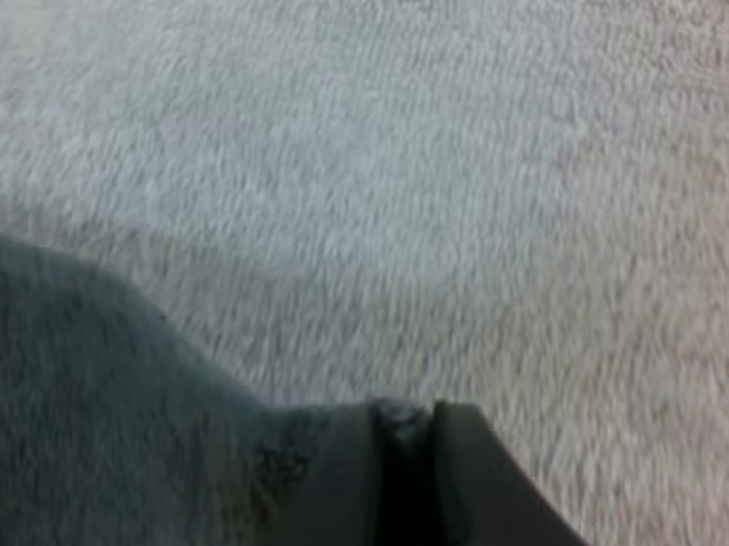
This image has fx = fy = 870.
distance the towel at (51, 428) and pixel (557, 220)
approximately 112 mm
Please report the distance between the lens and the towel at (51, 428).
approximately 179 mm
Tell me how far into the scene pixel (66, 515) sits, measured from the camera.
approximately 174 mm
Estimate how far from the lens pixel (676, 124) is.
approximately 186 mm
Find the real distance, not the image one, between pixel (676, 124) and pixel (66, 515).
approximately 148 mm
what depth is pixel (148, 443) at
approximately 176 mm
